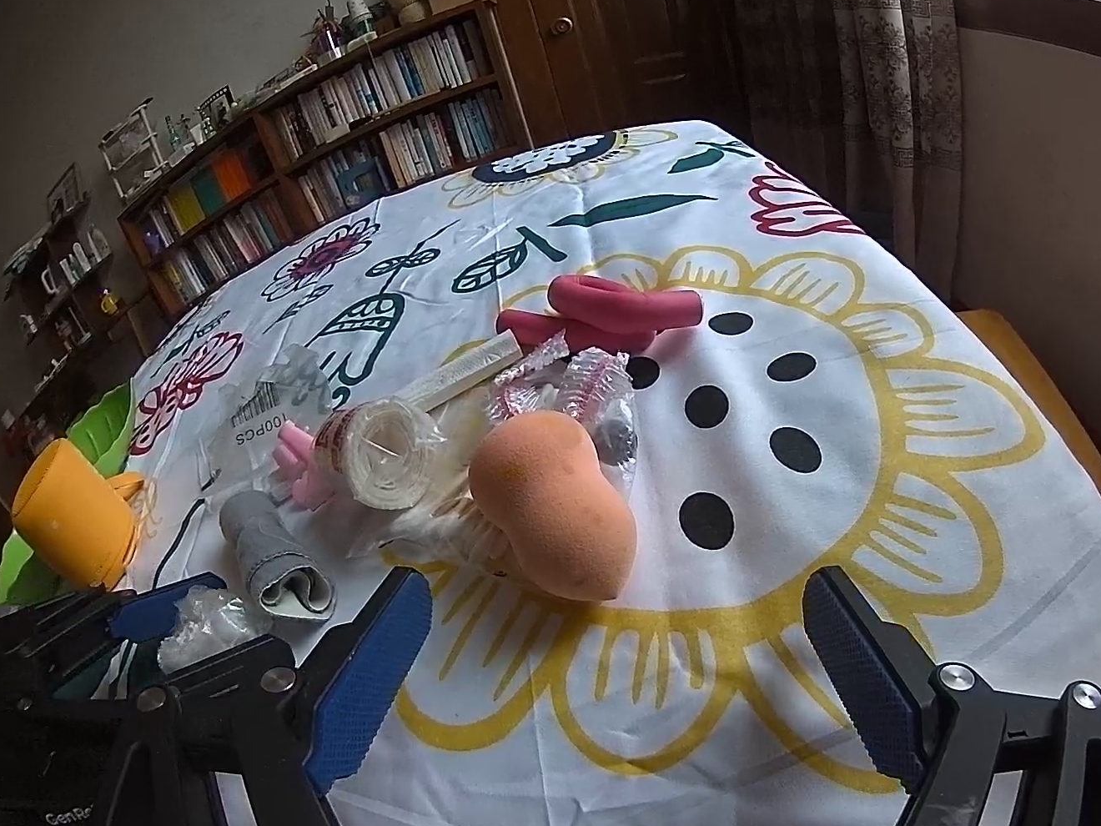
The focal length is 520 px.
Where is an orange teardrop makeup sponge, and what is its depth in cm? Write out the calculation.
Pixel: (535, 479)
Edges: (504, 422), (609, 598)
Size in the image = sqrt((609 - 504)^2 + (598 - 422)^2) = 205 px
True size ≈ 5.6 cm
Depth = focal length * true size / size in the image = 520 * 5.6 / 205 = 14.2 cm
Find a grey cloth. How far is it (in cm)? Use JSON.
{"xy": [281, 576], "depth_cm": 13.4}
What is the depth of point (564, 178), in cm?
41.5
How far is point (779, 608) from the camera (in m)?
0.127
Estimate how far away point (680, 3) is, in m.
1.320
